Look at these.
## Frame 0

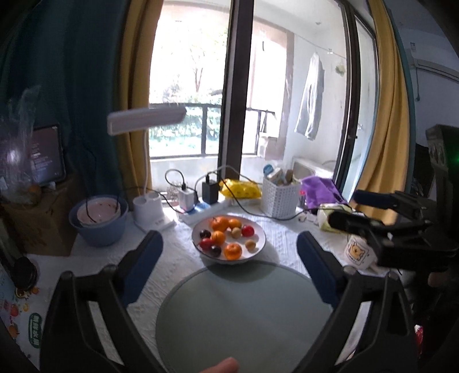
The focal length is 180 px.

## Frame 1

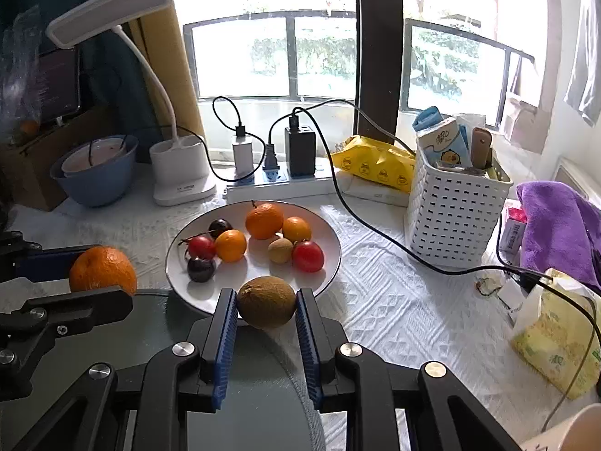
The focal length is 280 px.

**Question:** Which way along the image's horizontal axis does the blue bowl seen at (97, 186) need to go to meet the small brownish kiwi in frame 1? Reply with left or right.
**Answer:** right

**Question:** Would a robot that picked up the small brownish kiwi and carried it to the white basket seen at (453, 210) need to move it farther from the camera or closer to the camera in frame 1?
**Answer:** farther

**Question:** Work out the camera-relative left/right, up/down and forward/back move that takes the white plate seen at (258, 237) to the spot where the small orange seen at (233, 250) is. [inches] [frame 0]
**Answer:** 2.6 inches left, 0.2 inches down and 3.0 inches back

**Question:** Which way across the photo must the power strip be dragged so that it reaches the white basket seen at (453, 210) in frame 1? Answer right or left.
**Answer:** right

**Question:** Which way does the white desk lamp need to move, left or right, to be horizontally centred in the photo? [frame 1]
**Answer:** right

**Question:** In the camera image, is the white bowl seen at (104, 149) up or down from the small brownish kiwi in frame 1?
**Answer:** up

